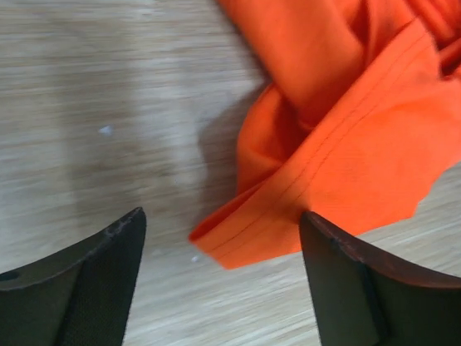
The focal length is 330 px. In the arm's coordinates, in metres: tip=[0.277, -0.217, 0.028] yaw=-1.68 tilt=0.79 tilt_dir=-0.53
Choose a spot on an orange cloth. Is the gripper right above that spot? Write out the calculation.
Orange cloth: pixel (380, 98)
Spot straight below the gripper: (225, 218)
Gap right in the picture ≈ 0.059 m
Gap up in the picture ≈ 0.054 m
Picture right, in the arm's axes = (cos(yaw), sin(yaw)) = (cos(-1.68), sin(-1.68)) = (-0.109, -0.994)
Picture up, in the arm's axes = (-sin(yaw), cos(yaw)) = (0.994, -0.109)
Move = gap right × picture right + gap up × picture up = 0.059 × (-0.109, -0.994) + 0.054 × (0.994, -0.109) = (0.047, -0.065) m
Goal = tip + move = (0.277, -0.217) + (0.047, -0.065) = (0.324, -0.282) m
Length of the move = √(0.047² + (-0.065)²) = 0.080 m
Lined up (within 0.02 m)? 0.080 ≥ 0.02, so no
